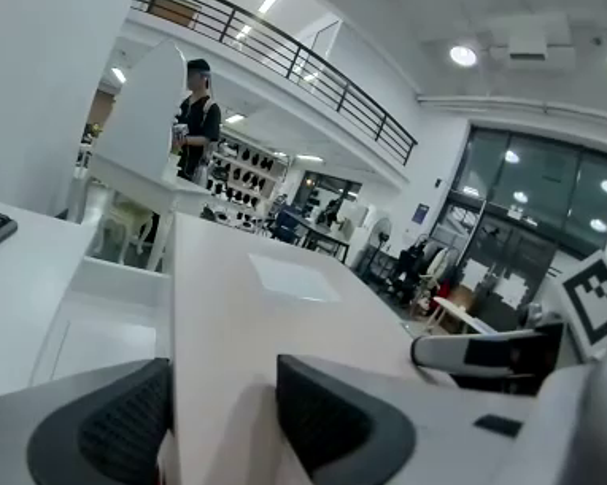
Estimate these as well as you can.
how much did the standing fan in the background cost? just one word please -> unknown
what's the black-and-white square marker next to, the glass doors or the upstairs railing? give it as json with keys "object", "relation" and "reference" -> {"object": "black-and-white square marker", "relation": "next to", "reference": "glass doors"}
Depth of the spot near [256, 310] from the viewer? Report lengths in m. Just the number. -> 0.13
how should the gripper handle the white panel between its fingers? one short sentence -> grip it firmly but gently and move it slowly in a straight line so it doesn't twist or get scratched.
